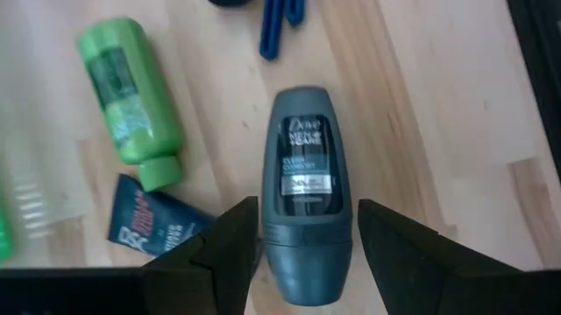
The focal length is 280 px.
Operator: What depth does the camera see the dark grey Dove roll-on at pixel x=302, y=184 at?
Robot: 5.4 inches
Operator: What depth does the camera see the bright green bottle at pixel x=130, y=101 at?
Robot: 6.2 inches
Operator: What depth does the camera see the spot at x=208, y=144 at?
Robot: 7.1 inches
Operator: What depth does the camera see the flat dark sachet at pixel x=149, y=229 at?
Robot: 6.7 inches
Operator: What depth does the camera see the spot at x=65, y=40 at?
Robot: 7.4 inches
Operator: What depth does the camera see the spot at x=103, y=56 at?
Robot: 6.2 inches
